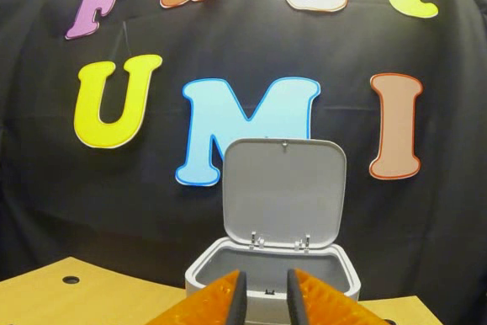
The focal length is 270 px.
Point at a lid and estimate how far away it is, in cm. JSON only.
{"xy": [283, 173], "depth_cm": 41.6}
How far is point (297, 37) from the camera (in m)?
0.64
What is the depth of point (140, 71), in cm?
65.2
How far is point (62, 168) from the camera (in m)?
0.66
